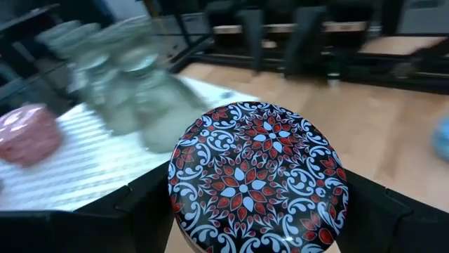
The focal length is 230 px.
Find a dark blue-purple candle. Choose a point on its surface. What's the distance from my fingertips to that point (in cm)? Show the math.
Where the fingertips would meet: pixel (247, 168), depth ≈ 11.0 cm
Dark blue-purple candle: pixel (257, 174), depth ≈ 7.3 cm
Forward = object depth − fingertip depth = 7.3 − 11.0 = -3.7 cm
Right of the fingertips ≈ 0.0 cm
Down from the fingertips ≈ -0.4 cm
Straight-line distance = √(forward² + right² + down²) = √((-3.7)² + 0.0² + (-0.4)²) = 3.7 cm
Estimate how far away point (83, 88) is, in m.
0.26
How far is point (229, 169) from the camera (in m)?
0.07
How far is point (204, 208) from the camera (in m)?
0.07
